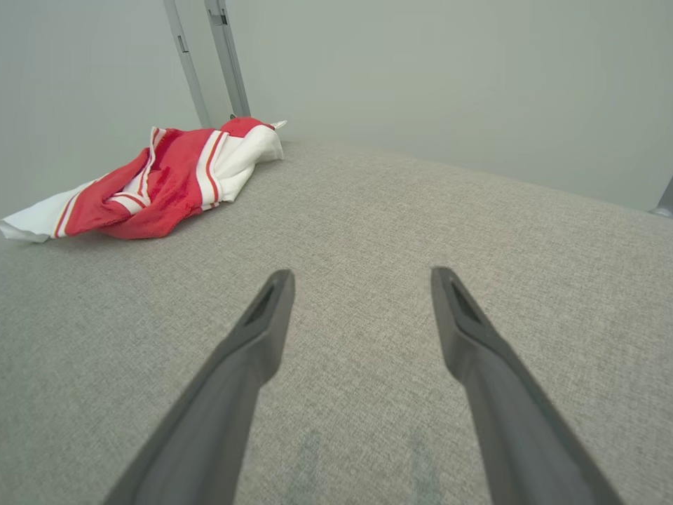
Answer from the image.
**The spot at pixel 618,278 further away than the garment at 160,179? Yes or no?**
no

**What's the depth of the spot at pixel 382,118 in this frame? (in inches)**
about 28.8 in

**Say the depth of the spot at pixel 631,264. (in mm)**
about 229 mm

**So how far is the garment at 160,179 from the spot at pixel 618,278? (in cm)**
about 38.8 cm

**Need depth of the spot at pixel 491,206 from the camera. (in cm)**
about 30.2 cm

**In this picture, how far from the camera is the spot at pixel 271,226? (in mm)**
about 303 mm

